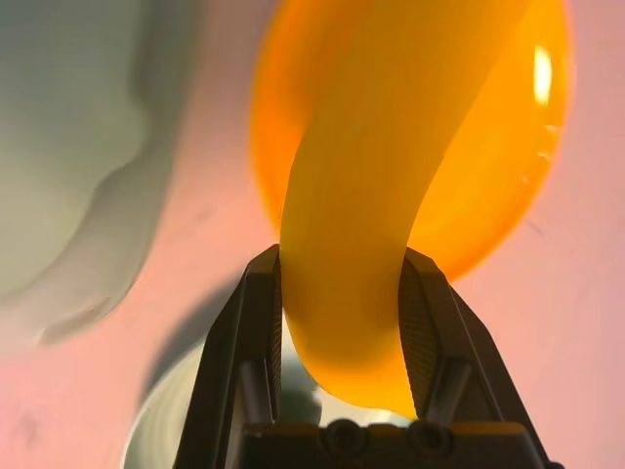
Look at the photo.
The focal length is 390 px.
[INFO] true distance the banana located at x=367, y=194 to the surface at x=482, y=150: 15 cm
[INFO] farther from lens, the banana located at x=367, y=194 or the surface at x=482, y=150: the surface at x=482, y=150
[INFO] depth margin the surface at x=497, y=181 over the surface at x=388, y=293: 12 cm
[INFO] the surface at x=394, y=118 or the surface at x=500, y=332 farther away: the surface at x=500, y=332
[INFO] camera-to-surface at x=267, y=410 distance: 8 cm
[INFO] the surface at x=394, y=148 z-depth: 10 cm
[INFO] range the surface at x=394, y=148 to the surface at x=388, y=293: 4 cm
